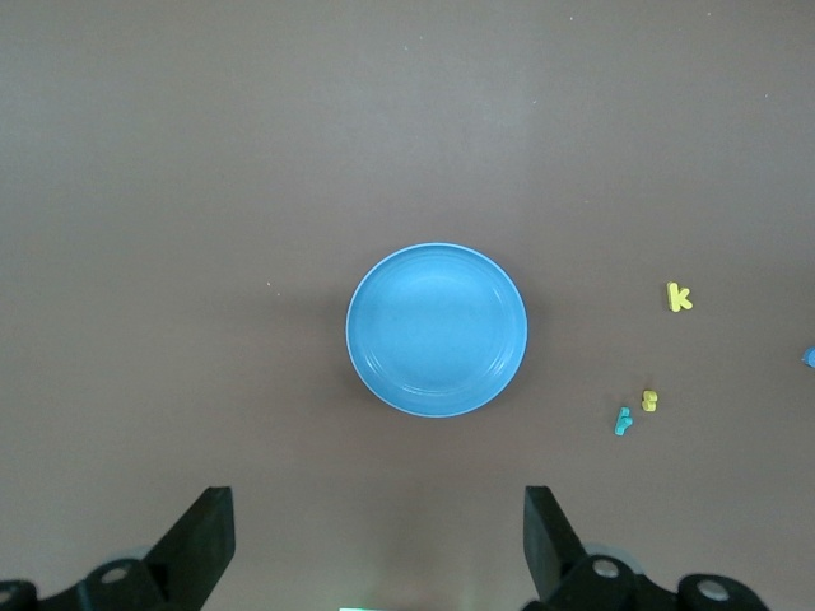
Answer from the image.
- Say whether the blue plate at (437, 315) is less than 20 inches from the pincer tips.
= yes
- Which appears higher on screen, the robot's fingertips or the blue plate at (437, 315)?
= the blue plate at (437, 315)
